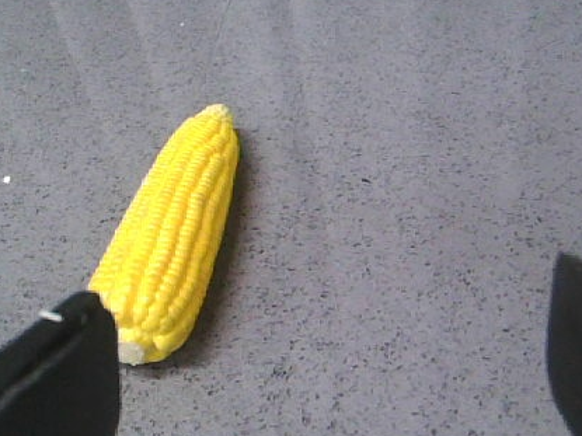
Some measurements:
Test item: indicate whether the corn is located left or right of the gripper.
Left.

